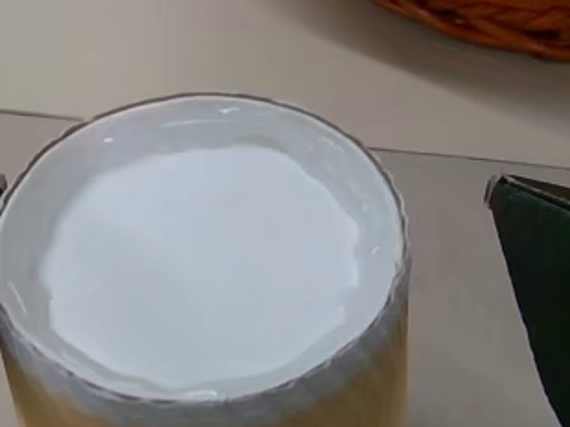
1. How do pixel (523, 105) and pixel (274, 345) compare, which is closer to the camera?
Pixel (274, 345).
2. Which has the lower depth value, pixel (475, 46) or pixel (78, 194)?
Pixel (78, 194).
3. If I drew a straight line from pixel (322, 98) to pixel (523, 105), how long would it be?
5.9 centimeters.
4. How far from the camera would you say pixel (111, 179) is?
9.1 centimeters.
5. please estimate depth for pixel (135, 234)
8.5 centimeters.
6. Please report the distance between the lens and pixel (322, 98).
22.8 centimeters.
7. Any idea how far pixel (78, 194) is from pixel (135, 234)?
1.0 centimeters.
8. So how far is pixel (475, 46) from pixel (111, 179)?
18.5 centimeters.
